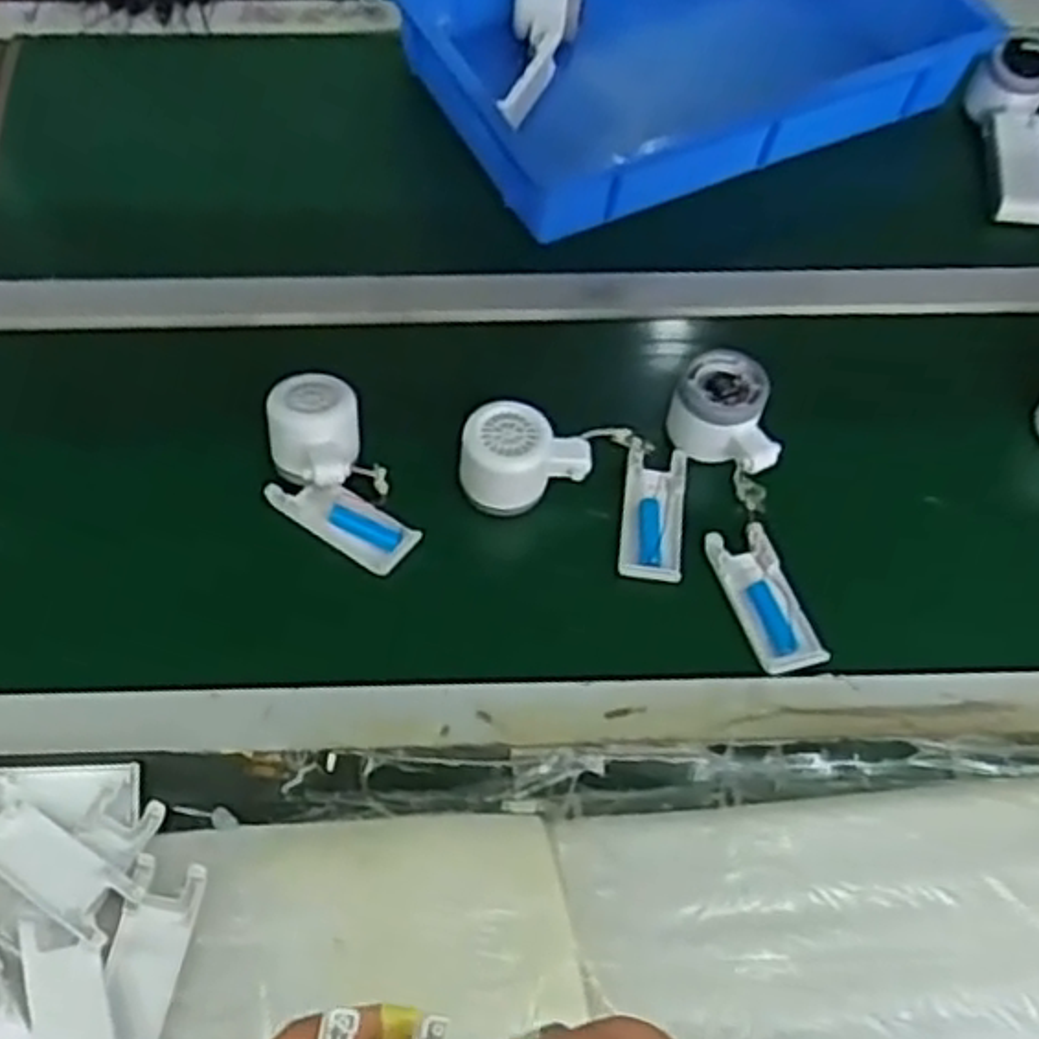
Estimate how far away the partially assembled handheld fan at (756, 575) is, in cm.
67.4
